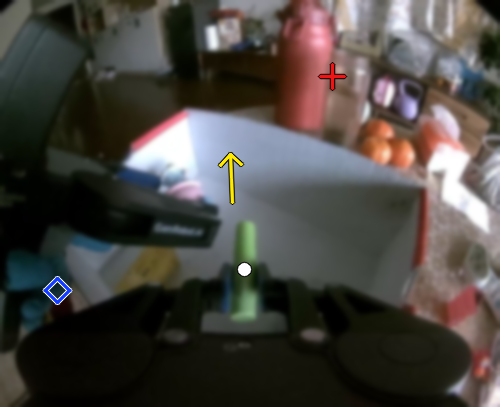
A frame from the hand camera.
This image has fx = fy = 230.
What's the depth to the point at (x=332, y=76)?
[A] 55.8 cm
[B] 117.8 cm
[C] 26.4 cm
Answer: C
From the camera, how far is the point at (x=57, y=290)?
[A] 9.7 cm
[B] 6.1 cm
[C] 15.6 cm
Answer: A
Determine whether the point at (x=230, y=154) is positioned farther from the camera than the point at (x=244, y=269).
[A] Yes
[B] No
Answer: A
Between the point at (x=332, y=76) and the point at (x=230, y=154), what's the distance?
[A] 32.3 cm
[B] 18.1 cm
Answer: B
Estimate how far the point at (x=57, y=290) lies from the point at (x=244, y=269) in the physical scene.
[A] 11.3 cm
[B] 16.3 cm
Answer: A
